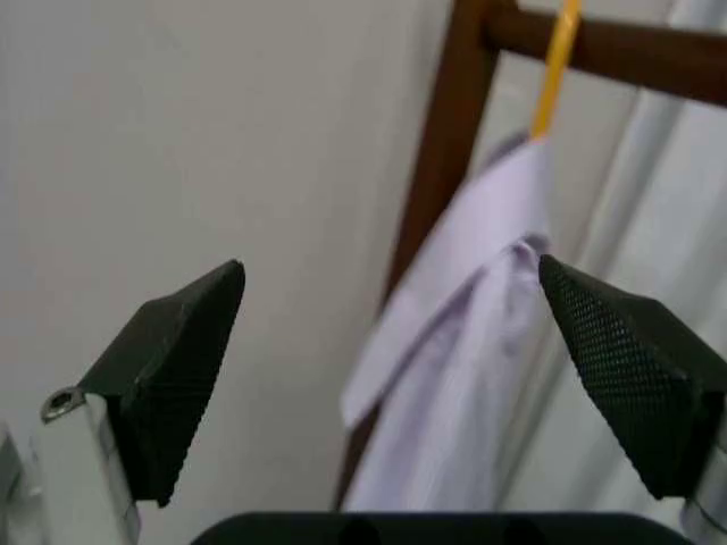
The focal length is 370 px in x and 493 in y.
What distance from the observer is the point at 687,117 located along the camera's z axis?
45.3 centimetres

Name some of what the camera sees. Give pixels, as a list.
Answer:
- yellow hanger (553, 68)
- wooden rack (437, 170)
